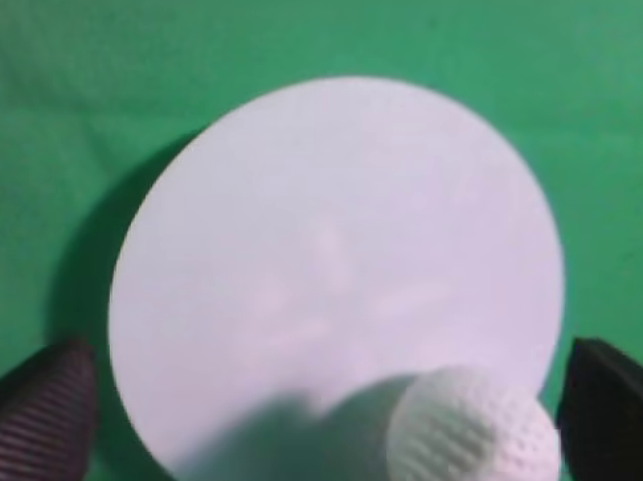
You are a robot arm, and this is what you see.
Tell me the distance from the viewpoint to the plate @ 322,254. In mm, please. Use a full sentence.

The camera is separated from the plate @ 322,254 by 166 millimetres.

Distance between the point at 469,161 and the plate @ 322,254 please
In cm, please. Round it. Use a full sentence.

The estimated distance from the plate @ 322,254 to the point at 469,161 is 4 centimetres.

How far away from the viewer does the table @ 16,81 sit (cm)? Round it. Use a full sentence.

Seen from the camera, the table @ 16,81 lies at a depth of 17 centimetres.

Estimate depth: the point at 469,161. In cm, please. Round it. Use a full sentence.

Seen from the camera, the point at 469,161 lies at a depth of 16 centimetres.

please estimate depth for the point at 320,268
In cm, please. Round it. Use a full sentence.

From the lens, the point at 320,268 is about 17 centimetres away.

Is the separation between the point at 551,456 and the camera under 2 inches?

No.

